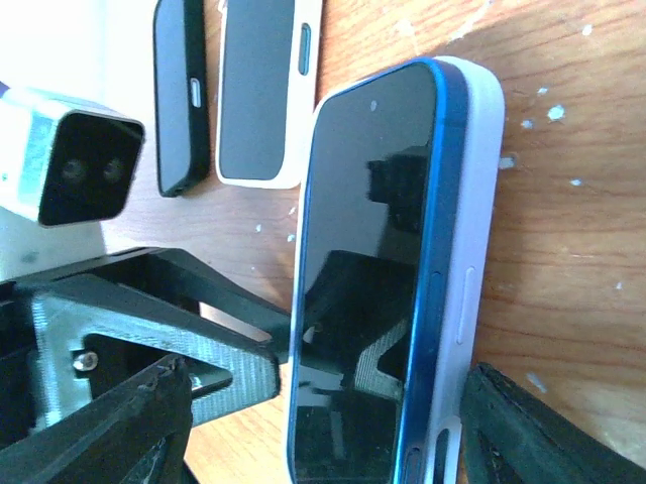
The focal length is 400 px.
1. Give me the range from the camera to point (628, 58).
78 millimetres.
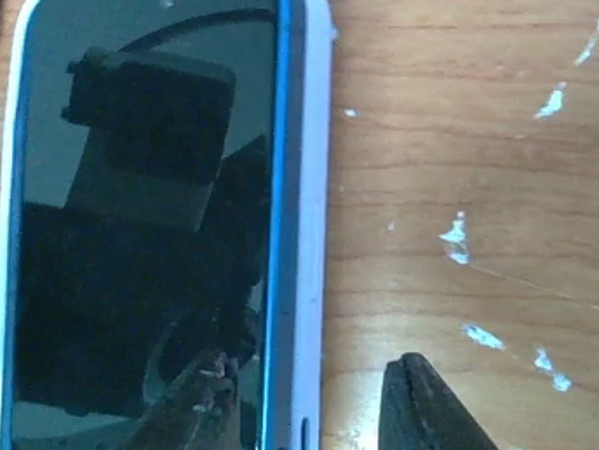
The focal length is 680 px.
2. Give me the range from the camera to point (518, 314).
122 millimetres.
